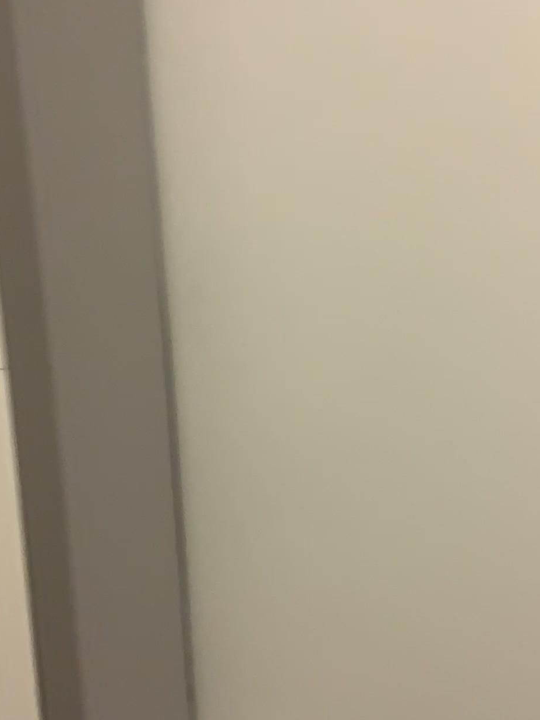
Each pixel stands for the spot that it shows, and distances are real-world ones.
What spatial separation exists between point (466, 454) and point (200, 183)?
0.27 m

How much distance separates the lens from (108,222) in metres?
0.61

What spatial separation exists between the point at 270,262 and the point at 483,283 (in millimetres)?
150

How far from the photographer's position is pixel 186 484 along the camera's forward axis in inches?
28.3

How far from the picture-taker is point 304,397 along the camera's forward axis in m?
0.67

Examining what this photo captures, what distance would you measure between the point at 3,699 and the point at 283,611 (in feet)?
0.69

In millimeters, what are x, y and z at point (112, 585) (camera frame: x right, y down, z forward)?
(-106, 152, 636)

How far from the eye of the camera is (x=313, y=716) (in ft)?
2.38

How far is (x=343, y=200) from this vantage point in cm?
64

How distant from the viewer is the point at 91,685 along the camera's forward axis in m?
0.60

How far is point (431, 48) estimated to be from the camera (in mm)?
597

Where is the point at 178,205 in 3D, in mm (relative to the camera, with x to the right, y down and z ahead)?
(-65, -110, 672)

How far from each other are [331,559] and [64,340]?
10.5 inches

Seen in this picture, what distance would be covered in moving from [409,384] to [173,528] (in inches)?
8.6

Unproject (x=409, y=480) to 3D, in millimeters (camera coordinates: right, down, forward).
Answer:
(99, 86, 661)

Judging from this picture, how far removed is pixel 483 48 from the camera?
23.1 inches

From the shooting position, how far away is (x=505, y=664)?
67cm
